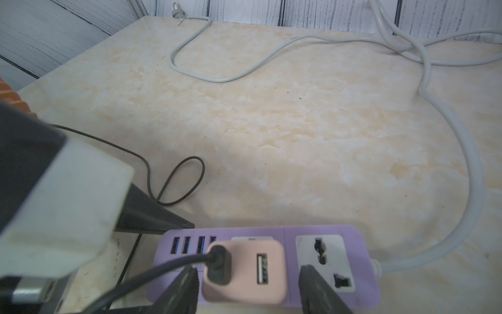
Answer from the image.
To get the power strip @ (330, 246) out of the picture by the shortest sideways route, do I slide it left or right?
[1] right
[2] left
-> 1
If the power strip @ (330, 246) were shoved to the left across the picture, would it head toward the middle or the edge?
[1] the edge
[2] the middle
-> 2
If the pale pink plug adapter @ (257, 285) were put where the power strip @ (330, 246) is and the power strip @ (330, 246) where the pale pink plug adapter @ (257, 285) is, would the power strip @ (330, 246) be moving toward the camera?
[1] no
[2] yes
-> 2
